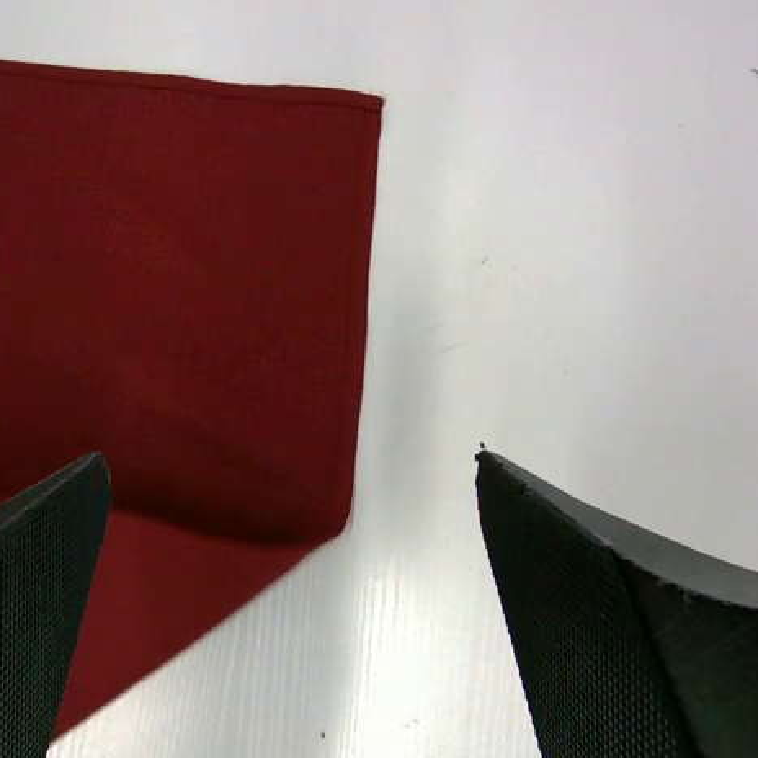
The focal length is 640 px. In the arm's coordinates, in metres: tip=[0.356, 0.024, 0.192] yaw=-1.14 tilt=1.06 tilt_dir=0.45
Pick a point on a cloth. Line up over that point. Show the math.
Cloth: at (43, 267)
Where the gripper would land: (302, 476)
Offset right in the image ≈ -0.140 m
Offset up in the image ≈ 0.112 m
Image right, in the arm's axes = (cos(yaw), sin(yaw)) = (cos(-1.14), sin(-1.14)) = (0.418, -0.909)
Image up, in the arm's axes = (-sin(yaw), cos(yaw)) = (0.909, 0.418)
Move = offset right * image right + offset up * image up = -0.140 * (0.418, -0.909) + 0.112 * (0.909, 0.418) = (0.043, 0.174) m
Target = tip + move = (0.356, 0.024) + (0.043, 0.174) = (0.399, 0.198) m
Length of the move = sqrt(0.043^2 + 0.174^2) = 0.179 m
Lined up to begin with (within 0.02 m)? 0.179 >= 0.02, so no
